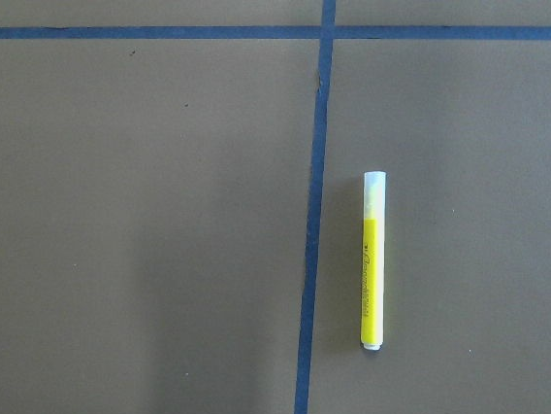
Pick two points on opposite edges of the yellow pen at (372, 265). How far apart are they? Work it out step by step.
Real size ≈ 13.3 cm
Edges: (371, 350), (374, 171)
Size in pixels = √((374 − 371)² + (350 − 171)²) = 179 px
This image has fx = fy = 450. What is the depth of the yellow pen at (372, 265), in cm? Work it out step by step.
Distance = focal length × real size / size in pixels = 450 × 13.3 / 179 = 33.4 cm
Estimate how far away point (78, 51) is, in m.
0.383
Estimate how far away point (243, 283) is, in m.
0.360
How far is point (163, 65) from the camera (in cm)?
37.2
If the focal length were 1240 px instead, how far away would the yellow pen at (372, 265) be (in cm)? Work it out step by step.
Distance = focal length × real size / size in pixels = 1240 × 13.3 / 179 = 92.1 cm
